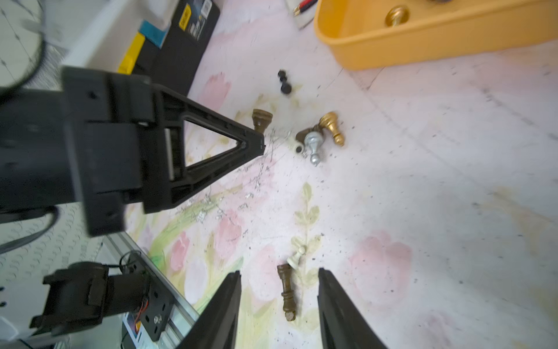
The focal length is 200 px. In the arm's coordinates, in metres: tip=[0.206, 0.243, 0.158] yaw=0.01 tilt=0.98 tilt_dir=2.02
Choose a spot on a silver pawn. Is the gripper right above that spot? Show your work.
Silver pawn: pixel (314, 138)
Where the gripper would land: (349, 269)
Error right in the picture ≈ -0.019 m
Error up in the picture ≈ 0.143 m
Picture right, in the arm's axes = (cos(yaw), sin(yaw)) = (cos(0.01), sin(0.01)) = (1.000, 0.010)
Picture up, in the arm's axes = (-sin(yaw), cos(yaw)) = (-0.010, 1.000)
Move = error right × picture right + error up × picture up = -0.019 × (1.000, 0.010) + 0.143 × (-0.010, 1.000) = (-0.020, 0.143) m
Target = tip + move = (0.206, 0.243) + (-0.020, 0.143) = (0.186, 0.386) m
Length of the move = √((-0.020)² + 0.143²) = 0.144 m
Lined up (within 0.02 m)? 0.144 ≥ 0.02, so no
